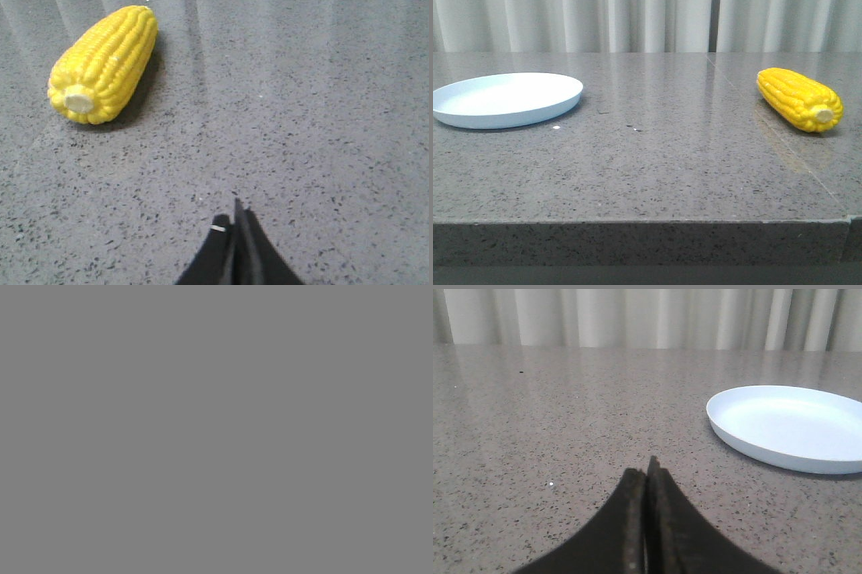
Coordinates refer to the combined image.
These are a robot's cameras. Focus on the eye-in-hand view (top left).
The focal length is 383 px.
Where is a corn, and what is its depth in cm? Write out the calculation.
Position in the image: (106, 64)
Endpoints: (79, 39), (136, 86)
Apparent span = sqrt((136 - 79)**2 + (86 - 39)**2) = 74 px
Actual span ~ 5.1 cm
Distance from the camera = focal length * actual span / apparent span = 383 * 5.1 / 74 = 26.4 cm
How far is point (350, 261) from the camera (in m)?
0.160
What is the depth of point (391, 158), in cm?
21.1
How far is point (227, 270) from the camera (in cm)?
8.2
